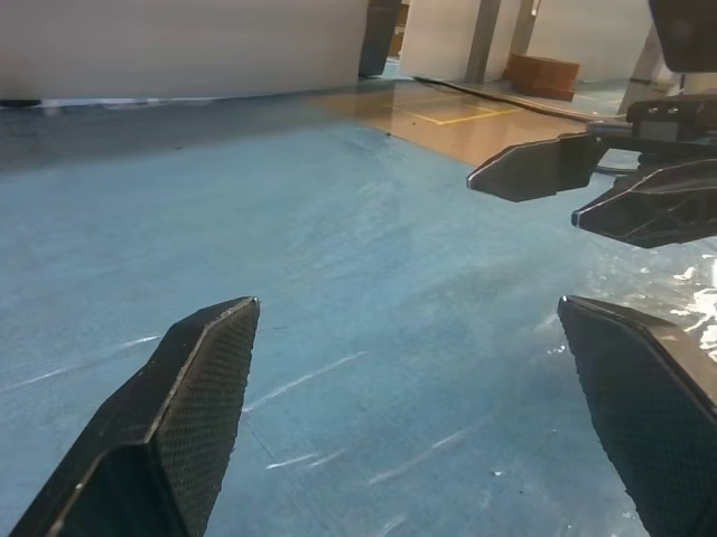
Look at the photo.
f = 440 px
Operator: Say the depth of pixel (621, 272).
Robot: Maybe 29.3 cm.
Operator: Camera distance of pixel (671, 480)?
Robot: Looks like 6.7 cm.
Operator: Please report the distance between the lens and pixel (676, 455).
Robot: Its depth is about 6.6 cm.
